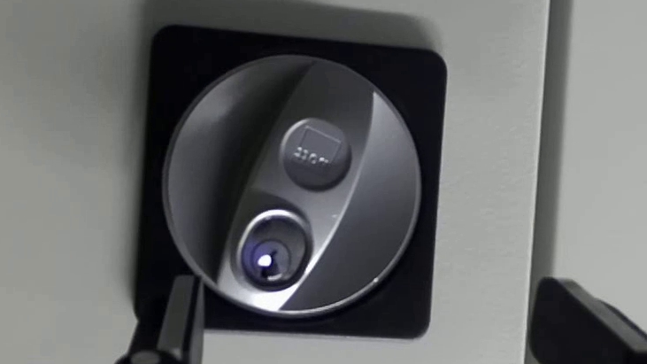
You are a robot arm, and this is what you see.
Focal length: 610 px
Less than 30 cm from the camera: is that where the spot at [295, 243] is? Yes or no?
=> yes
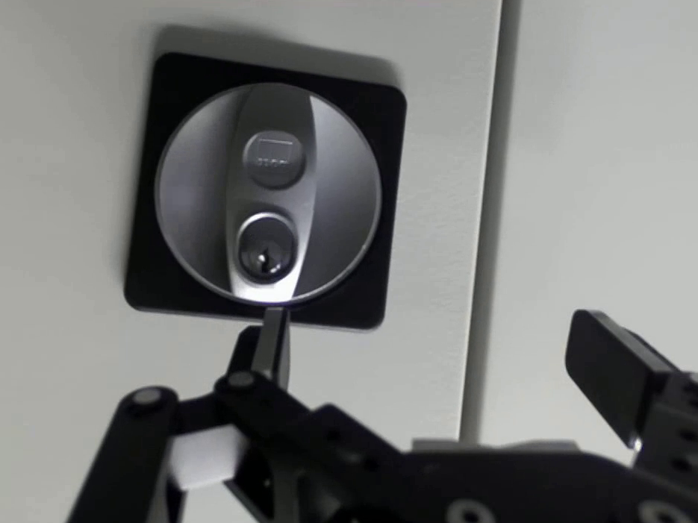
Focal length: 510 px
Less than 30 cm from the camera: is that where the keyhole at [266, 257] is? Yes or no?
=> yes
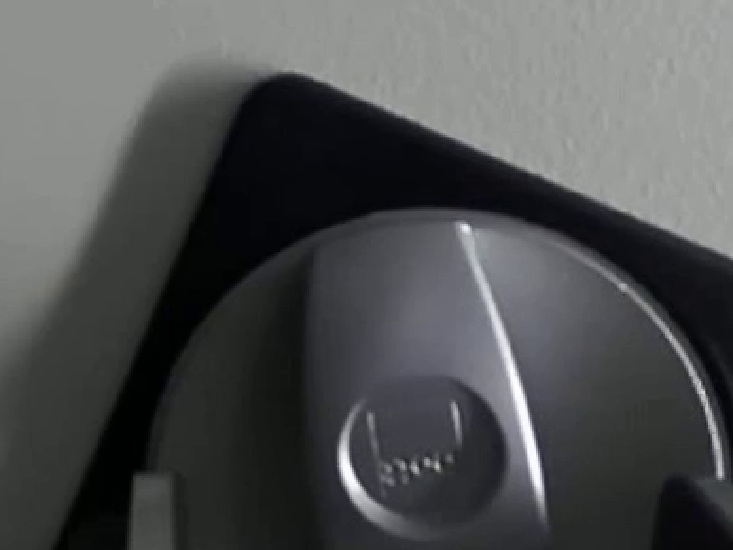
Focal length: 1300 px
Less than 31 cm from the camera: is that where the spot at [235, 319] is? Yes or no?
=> yes
